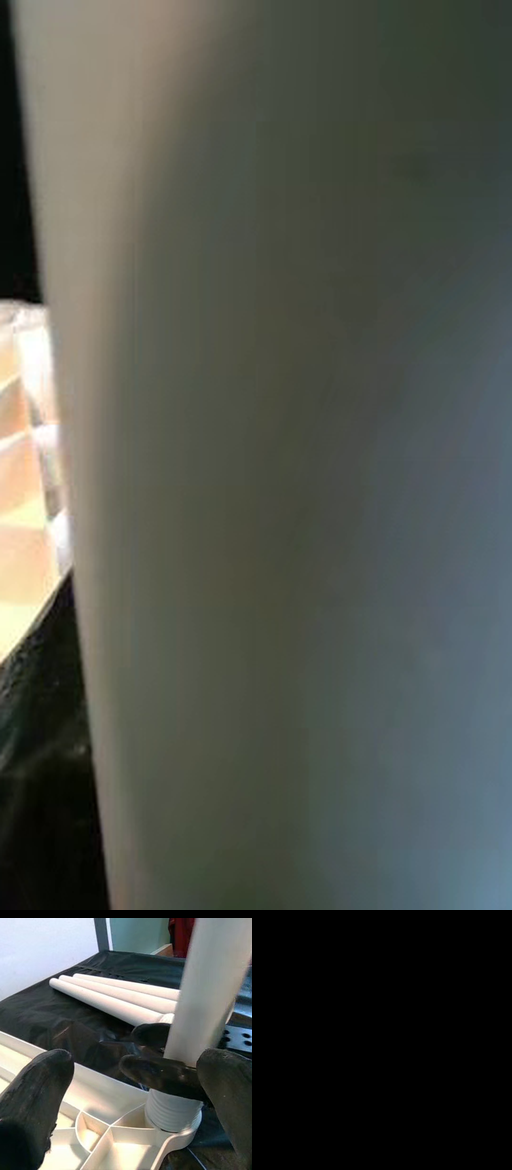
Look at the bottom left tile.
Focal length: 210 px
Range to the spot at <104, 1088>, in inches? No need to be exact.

approximately 9in

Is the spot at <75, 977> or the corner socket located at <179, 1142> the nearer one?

the corner socket located at <179, 1142>

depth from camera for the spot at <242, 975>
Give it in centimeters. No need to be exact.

approximately 12cm

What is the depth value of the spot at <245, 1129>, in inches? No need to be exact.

approximately 3in

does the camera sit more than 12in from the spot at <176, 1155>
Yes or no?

no

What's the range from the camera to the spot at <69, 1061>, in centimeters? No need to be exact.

approximately 9cm

